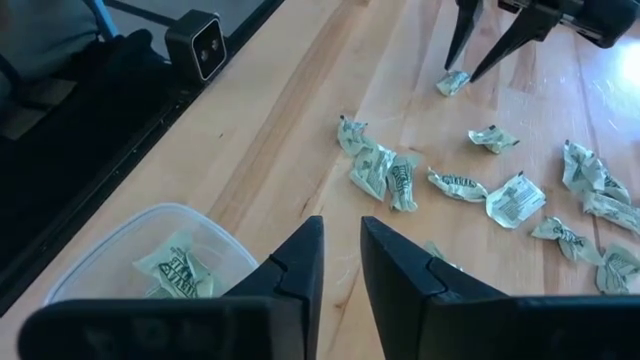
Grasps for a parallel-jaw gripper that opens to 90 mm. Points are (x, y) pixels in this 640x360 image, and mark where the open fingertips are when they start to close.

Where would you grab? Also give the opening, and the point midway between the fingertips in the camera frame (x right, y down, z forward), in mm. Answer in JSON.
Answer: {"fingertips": [[348, 196], [392, 141]], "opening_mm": 73, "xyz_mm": [45, -9, 273]}

